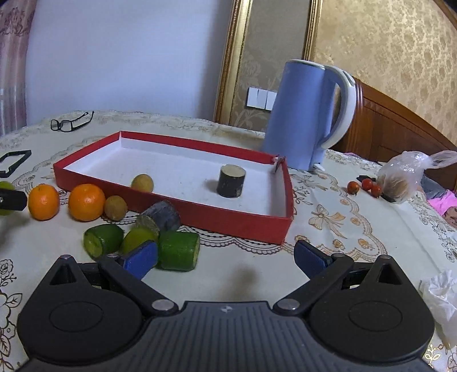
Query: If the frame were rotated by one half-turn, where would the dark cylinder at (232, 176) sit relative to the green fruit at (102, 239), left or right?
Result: left
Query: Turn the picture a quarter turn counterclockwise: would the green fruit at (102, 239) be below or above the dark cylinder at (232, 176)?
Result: below
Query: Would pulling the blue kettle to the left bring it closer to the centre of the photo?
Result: yes
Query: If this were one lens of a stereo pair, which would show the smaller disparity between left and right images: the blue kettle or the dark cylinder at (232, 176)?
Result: the blue kettle
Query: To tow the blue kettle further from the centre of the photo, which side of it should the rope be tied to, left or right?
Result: right
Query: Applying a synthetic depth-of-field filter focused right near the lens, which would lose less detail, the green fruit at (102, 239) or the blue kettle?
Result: the green fruit
